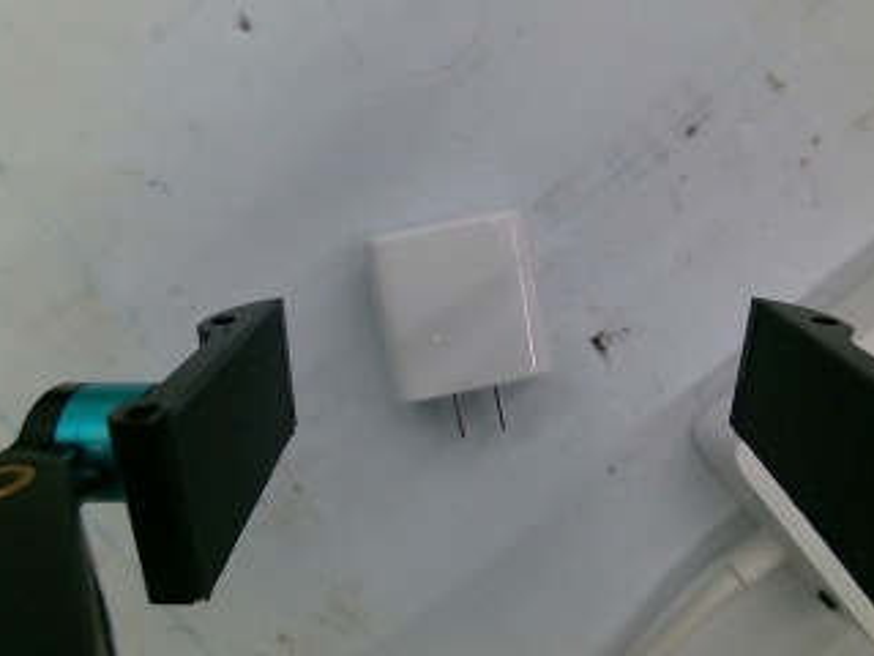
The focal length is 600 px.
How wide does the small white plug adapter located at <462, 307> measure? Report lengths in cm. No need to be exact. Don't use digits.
Five centimetres.
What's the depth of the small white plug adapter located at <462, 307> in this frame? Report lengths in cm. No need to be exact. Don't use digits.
Seventeen centimetres.
